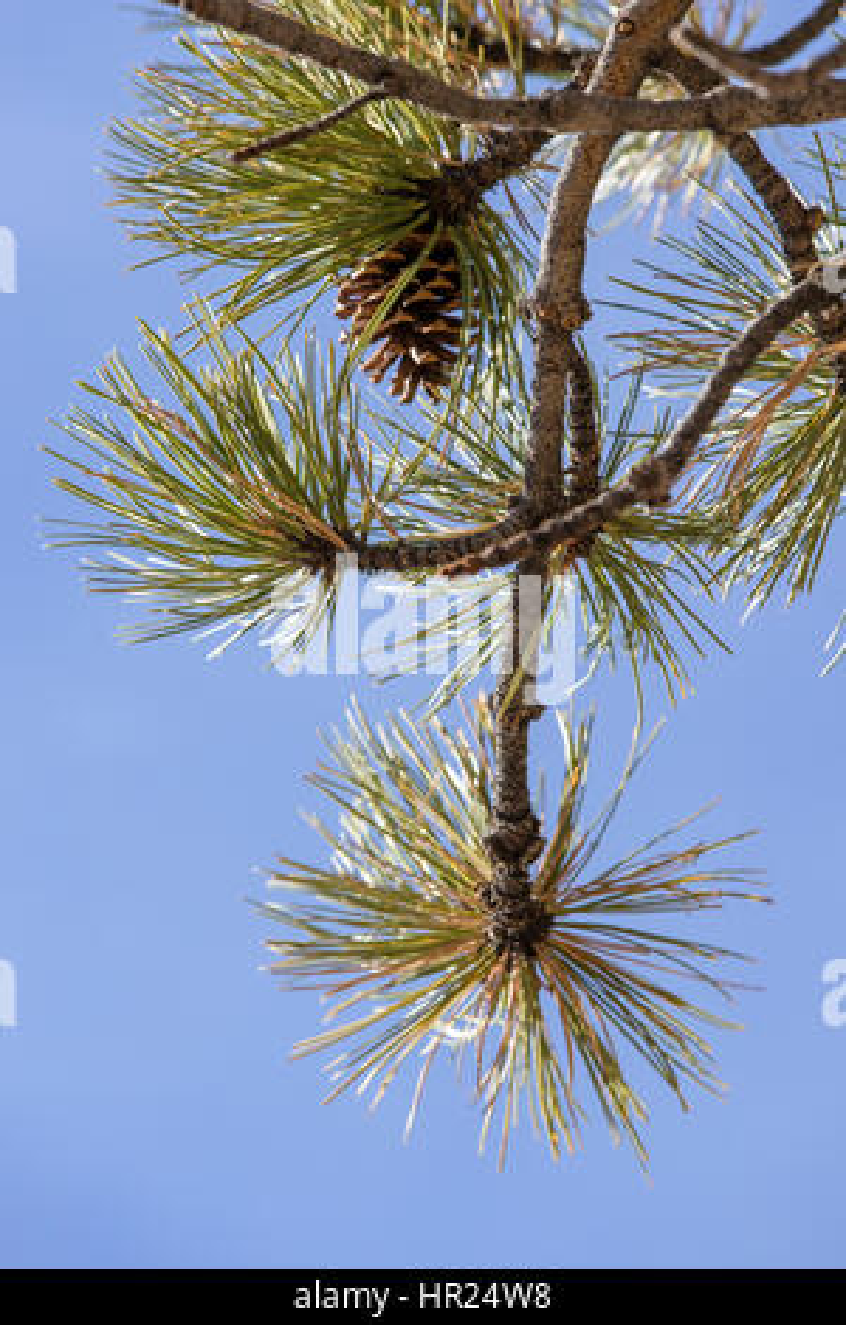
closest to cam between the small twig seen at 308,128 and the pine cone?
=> The small twig.
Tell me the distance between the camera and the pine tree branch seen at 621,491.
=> Approx. 113 cm.
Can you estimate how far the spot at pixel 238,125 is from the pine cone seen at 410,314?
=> Approx. 15 cm.
